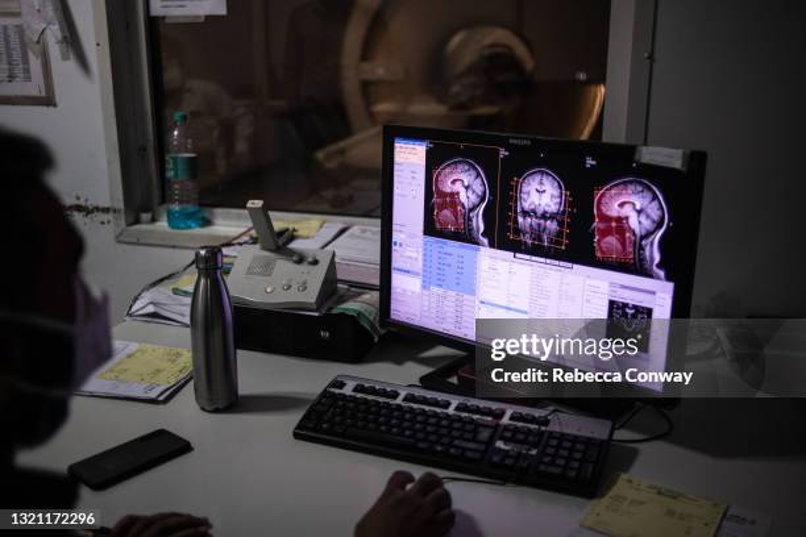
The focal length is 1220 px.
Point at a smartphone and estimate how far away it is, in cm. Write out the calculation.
Position in the image: (129, 460)
Edge pixels: (74, 478), (186, 440)
Size in the image = sqrt((186 - 74)^2 + (478 - 440)^2) = 118 px
Physical size: about 16.2 cm
Depth = focal length * physical size / size in the image = 1220 * 16.2 / 118 = 167.5 cm
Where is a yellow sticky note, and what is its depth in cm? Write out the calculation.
Position in the image: (150, 366)
Edge pixels: (98, 375), (191, 361)
Size in the image = sqrt((191 - 98)^2 + (375 - 361)^2) = 94 px
Physical size: about 15.2 cm
Depth = focal length * physical size / size in the image = 1220 * 15.2 / 94 = 197.3 cm
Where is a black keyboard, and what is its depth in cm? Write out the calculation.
Position in the image: (460, 433)
Edge pixels: (307, 409), (605, 457)
Size in the image = sqrt((605 - 307)^2 + (457 - 409)^2) = 302 px
Physical size: about 42.0 cm
Depth = focal length * physical size / size in the image = 1220 * 42.0 / 302 = 169.7 cm
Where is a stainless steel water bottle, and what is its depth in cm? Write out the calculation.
Position in the image: (212, 334)
Edge pixels: (207, 246), (216, 409)
Size in the image = sqrt((216 - 207)^2 + (409 - 246)^2) = 163 px
Physical size: about 23.9 cm
Depth = focal length * physical size / size in the image = 1220 * 23.9 / 163 = 178.9 cm
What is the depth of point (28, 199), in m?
0.928
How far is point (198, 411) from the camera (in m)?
1.817
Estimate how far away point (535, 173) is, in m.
1.734
